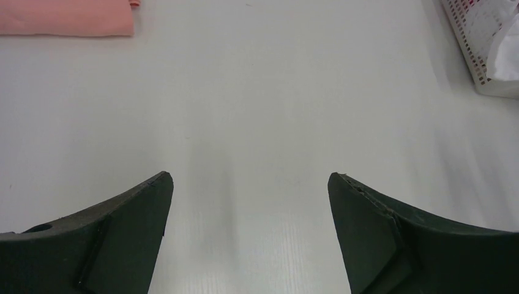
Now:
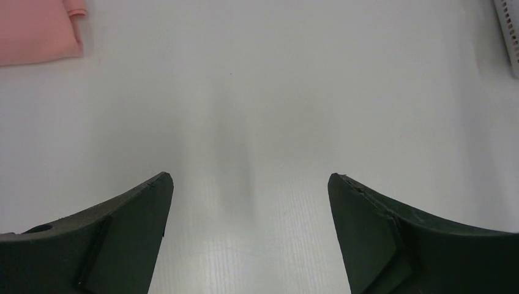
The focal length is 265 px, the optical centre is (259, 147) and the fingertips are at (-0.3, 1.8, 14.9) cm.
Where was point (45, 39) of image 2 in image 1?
[108, 17]
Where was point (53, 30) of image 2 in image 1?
[116, 11]
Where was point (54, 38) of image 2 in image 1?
[114, 17]
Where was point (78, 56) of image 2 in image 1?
[130, 36]
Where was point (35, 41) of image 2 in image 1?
[100, 17]
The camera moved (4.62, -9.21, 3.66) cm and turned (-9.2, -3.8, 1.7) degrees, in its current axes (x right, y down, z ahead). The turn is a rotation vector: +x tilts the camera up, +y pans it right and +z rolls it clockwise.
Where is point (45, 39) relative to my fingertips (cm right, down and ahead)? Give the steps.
In image 1: (108, 17)
Lens distortion: small
With the camera's turn undone = (108, 17) rotated by (9.2, 3.8, -1.7) degrees = (113, -30)
Parallax in y = -30 - 39 = -69 px
Pixels from centre = -30 - 147 = -177 px
Depth = (focal length * move down - pixels from centre * move ahead) / parallax = (265 * (-9.21) - (-177) * 3.66) / (-69) = (-2440.65 - (-647.82)) / (-69) = -1792.83 / (-69) = 26.0 cm
Right of the camera: about -21.3 cm
Down from the camera: about -10.7 cm
Offset = (right, down, depth) - fingertips = (-21.3, -10.7, 26.0) - (-0.3, 1.8, 14.9) = (-21.0, -12.5, 11.1) cm
If I closed now, would that point be between the fingertips? no
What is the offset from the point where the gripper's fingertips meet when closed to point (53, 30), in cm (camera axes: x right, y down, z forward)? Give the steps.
In image 1: (116, 11)
Lens distortion: small
With the camera's turn undone = (116, 11) rotated by (9.2, 3.8, -1.7) degrees = (120, -37)
Parallax in x = 120 - 53 = 67 px
Pixels from centre = 120 - 259 = -139 px
Depth = (focal length * move right - pixels from centre * move ahead) / parallax = (265 * 4.62 - (-139) * 3.66) / 67 = (1224.3 - (-508.74)) / 67 = 1733.04 / 67 = 25.9 cm
Right of the camera: about -20.4 cm
Down from the camera: about -11.5 cm
Offset = (right, down, depth) - fingertips = (-20.4, -11.5, 25.9) - (-0.3, 1.8, 14.9) = (-20.1, -13.3, 11.0) cm
If I closed now, would that point be between the fingertips? no
